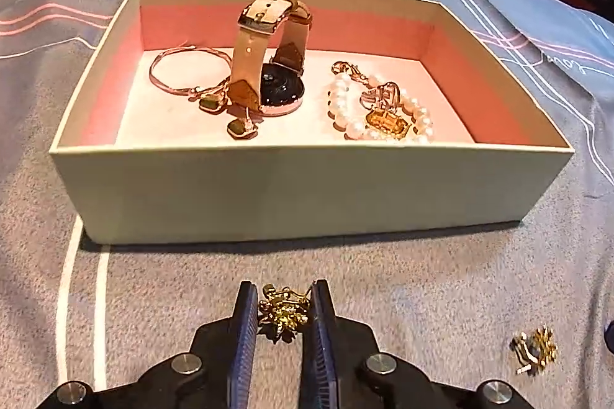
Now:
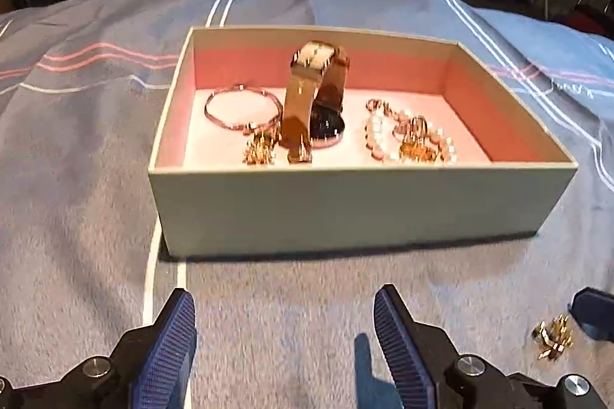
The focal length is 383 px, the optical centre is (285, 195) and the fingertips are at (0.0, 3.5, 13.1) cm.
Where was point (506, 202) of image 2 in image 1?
[486, 186]
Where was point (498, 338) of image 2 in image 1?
[471, 350]
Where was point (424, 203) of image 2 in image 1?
[390, 183]
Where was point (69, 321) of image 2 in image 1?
out of view
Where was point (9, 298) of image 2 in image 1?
out of view
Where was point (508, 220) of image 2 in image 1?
[488, 207]
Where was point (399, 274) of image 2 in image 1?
[354, 269]
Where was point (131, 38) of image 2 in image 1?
out of view
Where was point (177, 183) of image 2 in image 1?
[87, 162]
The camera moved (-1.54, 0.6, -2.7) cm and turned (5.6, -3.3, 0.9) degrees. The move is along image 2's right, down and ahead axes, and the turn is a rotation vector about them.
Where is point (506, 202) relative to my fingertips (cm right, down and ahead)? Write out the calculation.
In image 1: (486, 186)
Lens distortion: significant, but it mostly cancels in the depth
Corrected for the turn = (486, 186) rotated by (-5.6, 3.3, -0.9) degrees = (516, 220)
Shift in y = 220 - 202 = 18 px
Pixels from centre = 220 - 195 = 25 px
Depth = (focal length * move down - pixels from centre * move ahead) / shift = (383 * 0.6 - 25 * (-2.7)) / 18 = (229.8 - (-67.5)) / 18 = 297.3 / 18 = 16.5 cm
Right of the camera: about 10.7 cm
Down from the camera: about 0.3 cm
From the fingertips = (right, down, depth) - fingertips = (10.7, 0.3, 16.5) - (0.0, 3.5, 13.1) = (10.7, -3.2, 3.4) cm
Is that point where the fingertips would close? no
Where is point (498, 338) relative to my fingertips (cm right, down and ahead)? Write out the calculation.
In image 1: (471, 350)
Lens distortion: significant, but it mostly cancels in the depth
Corrected for the turn = (471, 350) rotated by (-5.6, 3.3, -0.9) degrees = (512, 398)
Shift in y = 398 - 338 = 60 px
Pixels from centre = 398 - 195 = 203 px
Depth = (focal length * move down - pixels from centre * move ahead) / shift = (383 * 0.6 - 203 * (-2.7)) / 60 = (229.8 - (-548.1)) / 60 = 777.9 / 60 = 13.0 cm
Right of the camera: about 8.6 cm
Down from the camera: about 5.8 cm
From the fingertips = (right, down, depth) - fingertips = (8.6, 5.8, 13.0) - (0.0, 3.5, 13.1) = (8.6, 2.3, -0.1) cm
Is that point where the fingertips would close? no
